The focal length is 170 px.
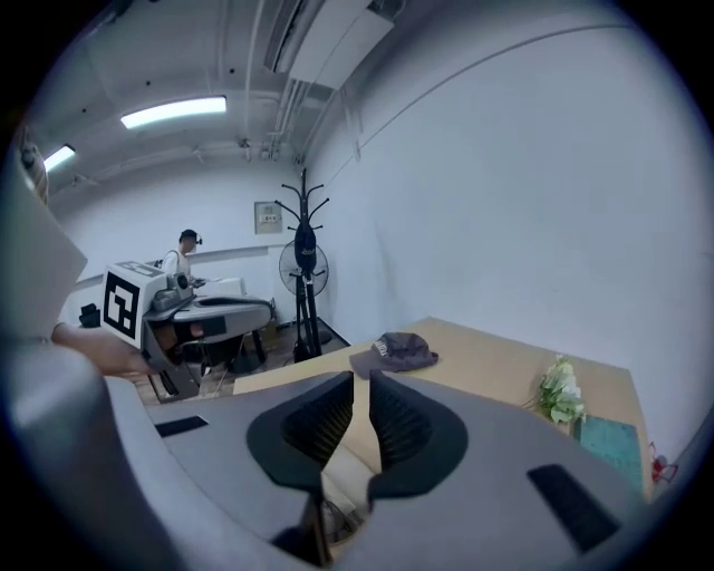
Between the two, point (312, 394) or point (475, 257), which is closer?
point (312, 394)

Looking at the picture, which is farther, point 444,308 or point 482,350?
point 444,308

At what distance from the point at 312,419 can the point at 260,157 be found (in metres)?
4.327

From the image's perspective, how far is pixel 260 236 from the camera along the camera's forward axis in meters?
2.937

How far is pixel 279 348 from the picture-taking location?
252.8 centimetres

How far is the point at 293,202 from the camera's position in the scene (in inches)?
126.22

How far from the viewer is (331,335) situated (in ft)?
9.381

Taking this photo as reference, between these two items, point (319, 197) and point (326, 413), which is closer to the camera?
point (326, 413)

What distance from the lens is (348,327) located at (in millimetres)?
2266

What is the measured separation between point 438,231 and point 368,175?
3.270 ft

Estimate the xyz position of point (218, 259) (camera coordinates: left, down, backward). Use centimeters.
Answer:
(258.0, -47.3, -259.4)

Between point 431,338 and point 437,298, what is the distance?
0.342 metres

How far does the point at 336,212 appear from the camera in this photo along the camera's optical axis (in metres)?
2.176

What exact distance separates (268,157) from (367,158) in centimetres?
277.7

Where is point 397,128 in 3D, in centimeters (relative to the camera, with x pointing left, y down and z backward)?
(-32.5, -128.3, -108.2)

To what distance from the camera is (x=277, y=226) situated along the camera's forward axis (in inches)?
121.18

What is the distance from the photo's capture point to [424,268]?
1.085 meters
